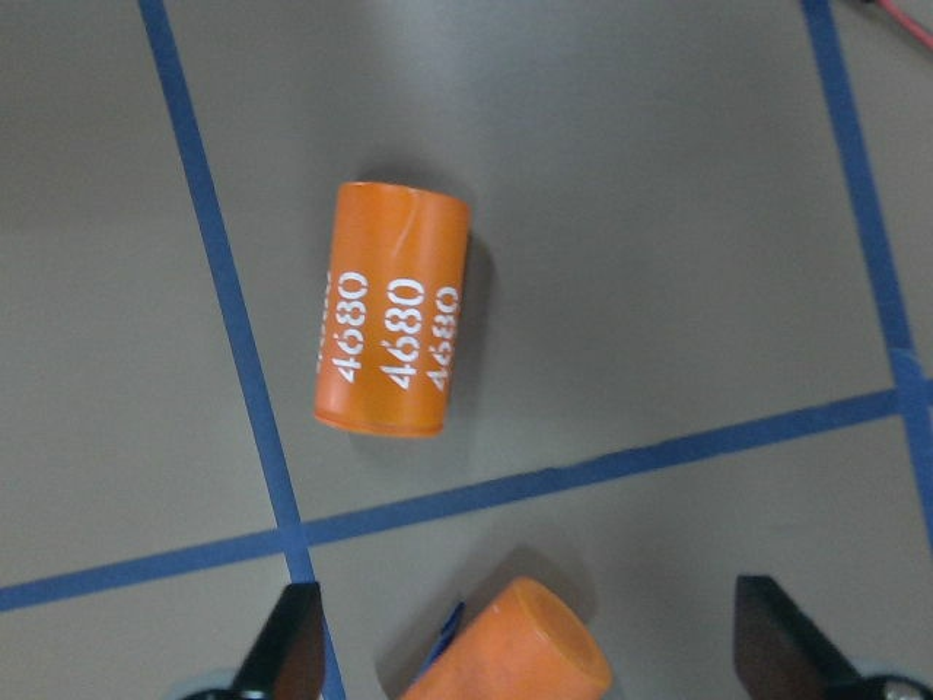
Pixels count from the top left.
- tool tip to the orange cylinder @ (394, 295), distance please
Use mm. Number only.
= 104
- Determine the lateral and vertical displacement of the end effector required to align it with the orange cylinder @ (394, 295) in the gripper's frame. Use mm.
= left by 38, then up by 69
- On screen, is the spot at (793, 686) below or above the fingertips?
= below
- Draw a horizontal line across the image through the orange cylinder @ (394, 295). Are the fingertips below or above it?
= below
